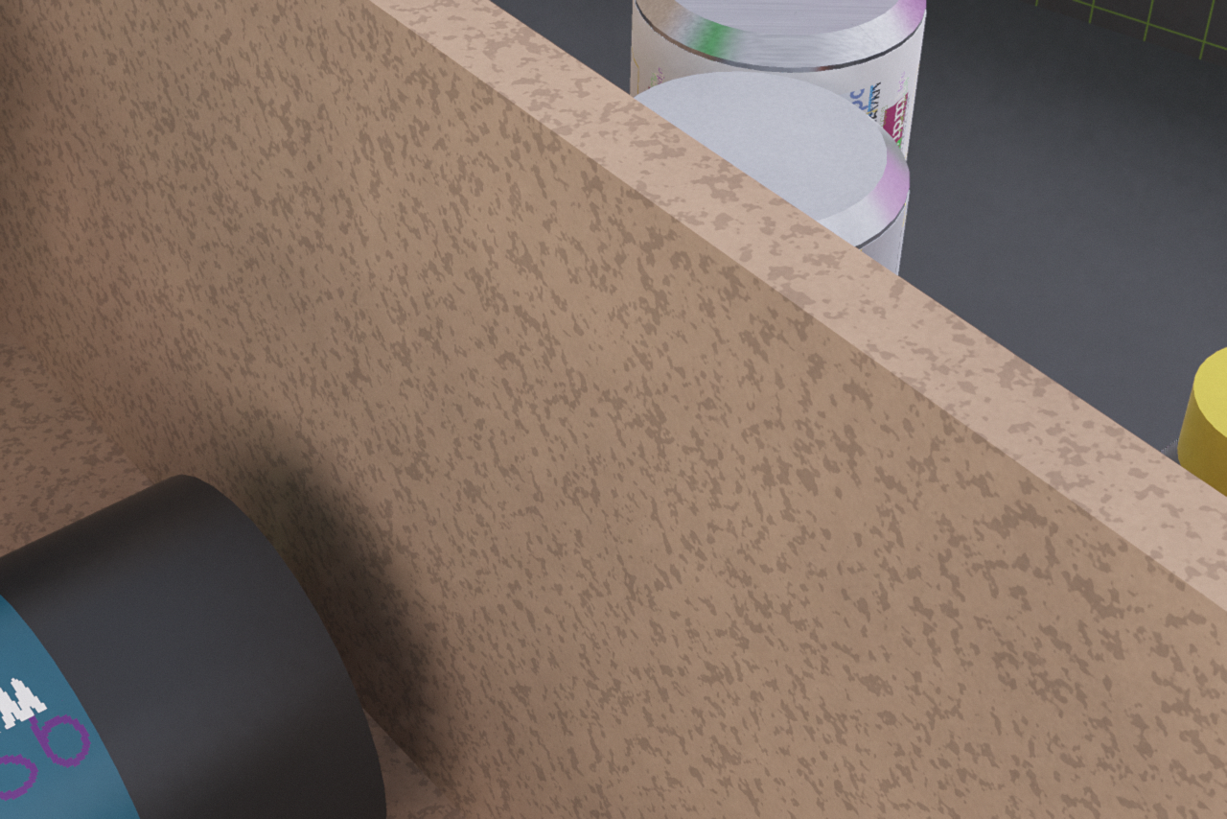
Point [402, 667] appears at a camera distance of 38.8 cm.
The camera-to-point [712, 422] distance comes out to 26.8 cm.
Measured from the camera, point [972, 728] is 25.0 cm away.
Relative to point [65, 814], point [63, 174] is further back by 11.2 cm.
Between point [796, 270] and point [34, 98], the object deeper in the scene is point [34, 98].
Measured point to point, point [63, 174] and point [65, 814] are 15.9 cm apart.
